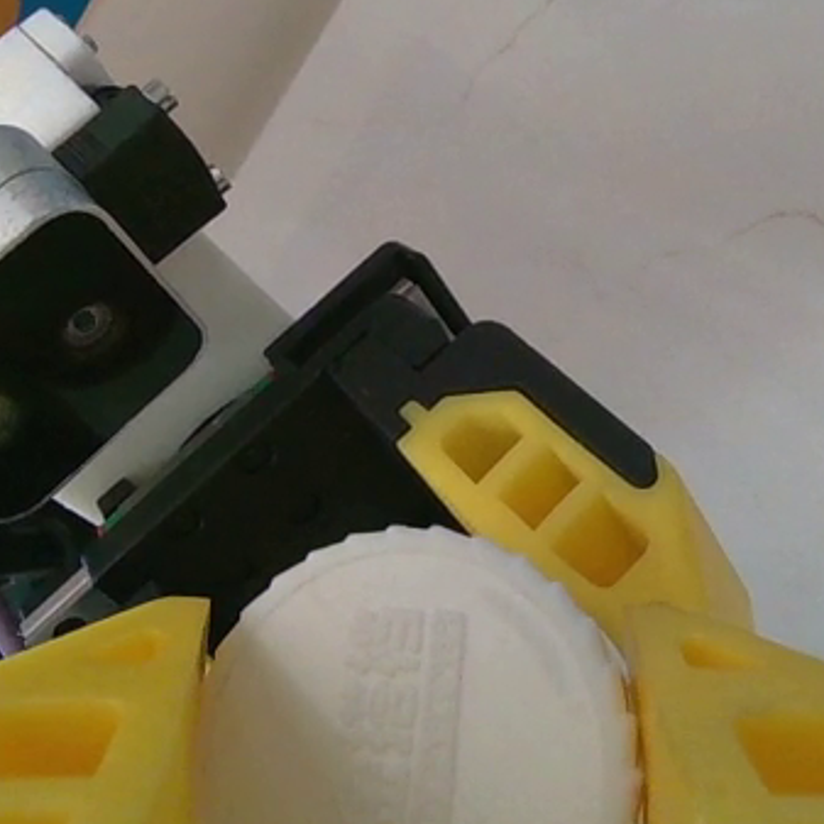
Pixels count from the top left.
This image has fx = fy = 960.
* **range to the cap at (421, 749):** 3.1 in
